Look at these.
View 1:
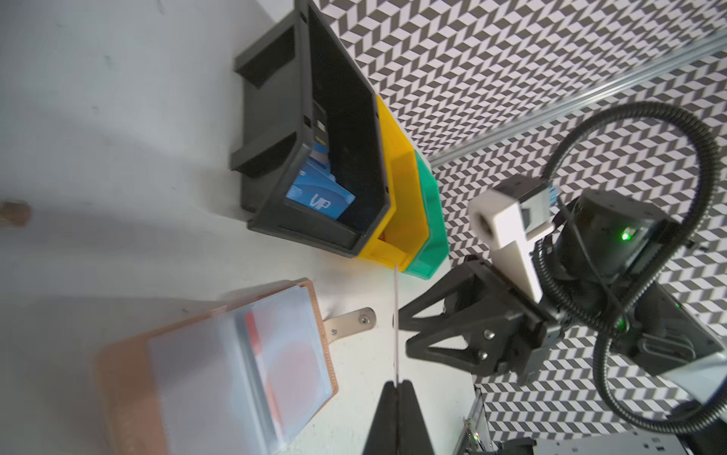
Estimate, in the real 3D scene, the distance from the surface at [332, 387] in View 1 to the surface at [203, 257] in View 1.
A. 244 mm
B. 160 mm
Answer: B
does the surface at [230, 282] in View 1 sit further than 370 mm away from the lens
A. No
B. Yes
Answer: A
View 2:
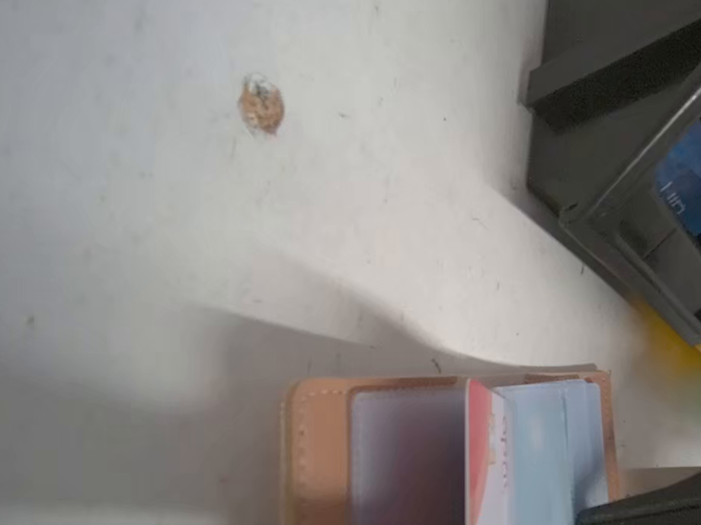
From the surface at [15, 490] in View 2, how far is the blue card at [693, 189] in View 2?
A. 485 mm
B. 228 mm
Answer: B
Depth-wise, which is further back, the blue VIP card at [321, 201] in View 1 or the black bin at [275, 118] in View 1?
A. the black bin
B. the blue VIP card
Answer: B
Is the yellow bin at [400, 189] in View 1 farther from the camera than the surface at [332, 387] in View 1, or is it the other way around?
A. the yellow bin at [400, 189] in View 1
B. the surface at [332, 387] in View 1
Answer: A
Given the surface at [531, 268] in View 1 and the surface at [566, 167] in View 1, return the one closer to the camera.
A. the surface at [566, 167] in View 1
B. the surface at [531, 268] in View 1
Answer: B
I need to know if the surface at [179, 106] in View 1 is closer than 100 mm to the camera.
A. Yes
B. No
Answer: B
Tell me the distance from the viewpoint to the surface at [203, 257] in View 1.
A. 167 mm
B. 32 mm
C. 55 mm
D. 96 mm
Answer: A
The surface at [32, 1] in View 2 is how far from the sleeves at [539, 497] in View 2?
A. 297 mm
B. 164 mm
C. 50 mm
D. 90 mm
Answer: B
